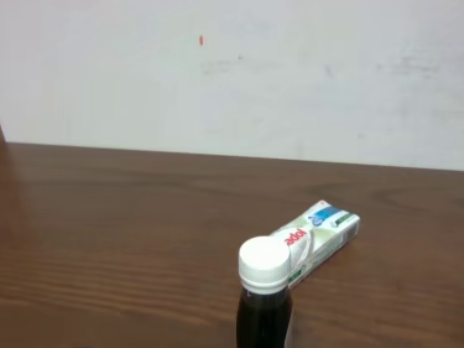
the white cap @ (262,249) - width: 3cm
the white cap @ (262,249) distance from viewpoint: 23cm
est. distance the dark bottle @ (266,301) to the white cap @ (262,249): 3cm
